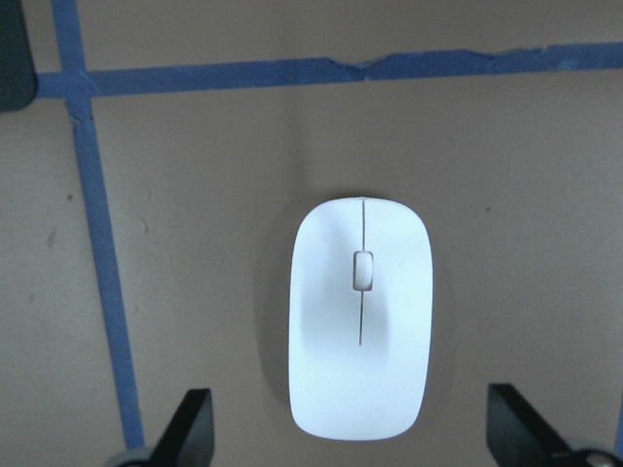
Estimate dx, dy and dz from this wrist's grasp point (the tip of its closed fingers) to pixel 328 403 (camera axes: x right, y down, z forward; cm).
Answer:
(-0.5, 1.5, 3.4)

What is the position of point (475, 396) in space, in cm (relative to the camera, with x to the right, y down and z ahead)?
(7.7, 7.8, 21.5)

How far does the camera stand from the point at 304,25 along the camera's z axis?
0.18m

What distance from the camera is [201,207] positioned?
0.638ft

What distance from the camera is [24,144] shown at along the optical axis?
189mm

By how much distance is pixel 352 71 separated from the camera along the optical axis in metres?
0.18

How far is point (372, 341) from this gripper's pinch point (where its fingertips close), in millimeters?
29

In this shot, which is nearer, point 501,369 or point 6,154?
point 6,154

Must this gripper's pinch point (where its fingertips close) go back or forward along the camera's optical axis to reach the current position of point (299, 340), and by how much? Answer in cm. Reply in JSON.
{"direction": "forward", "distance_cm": 2.4}

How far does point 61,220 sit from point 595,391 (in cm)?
25.7

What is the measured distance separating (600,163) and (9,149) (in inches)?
9.74

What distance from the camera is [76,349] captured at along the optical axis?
0.21 m

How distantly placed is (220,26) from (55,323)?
15.1 centimetres

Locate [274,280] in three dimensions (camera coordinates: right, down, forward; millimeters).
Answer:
(-17, 21, 202)

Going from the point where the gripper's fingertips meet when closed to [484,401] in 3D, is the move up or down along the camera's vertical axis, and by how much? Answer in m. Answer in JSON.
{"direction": "down", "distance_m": 0.022}

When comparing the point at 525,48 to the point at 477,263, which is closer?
the point at 525,48

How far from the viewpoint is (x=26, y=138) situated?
0.618 ft

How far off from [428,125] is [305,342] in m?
0.10

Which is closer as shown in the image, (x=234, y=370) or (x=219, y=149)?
(x=219, y=149)

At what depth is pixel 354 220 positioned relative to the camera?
18.0cm

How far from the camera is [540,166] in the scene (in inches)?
7.41

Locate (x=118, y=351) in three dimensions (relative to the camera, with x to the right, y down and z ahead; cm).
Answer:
(-9.1, 5.5, 21.2)

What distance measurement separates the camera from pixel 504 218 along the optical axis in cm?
19.4

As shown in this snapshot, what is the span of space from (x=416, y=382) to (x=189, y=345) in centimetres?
10.3
